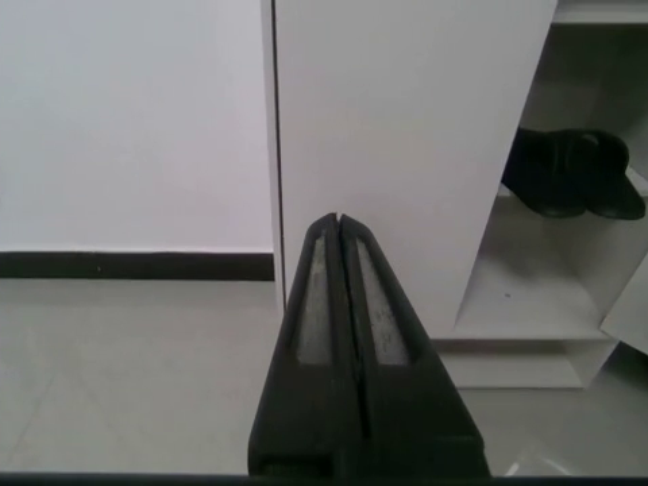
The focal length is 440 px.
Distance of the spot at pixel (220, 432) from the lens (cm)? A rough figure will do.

74 centimeters

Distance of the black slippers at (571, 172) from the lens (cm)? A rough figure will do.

64 centimeters

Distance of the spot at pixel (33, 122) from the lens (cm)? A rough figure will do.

77 centimeters

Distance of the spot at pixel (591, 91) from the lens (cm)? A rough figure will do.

77 centimeters

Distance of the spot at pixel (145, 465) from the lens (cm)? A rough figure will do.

65 centimeters

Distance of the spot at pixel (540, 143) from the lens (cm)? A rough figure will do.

66 centimeters

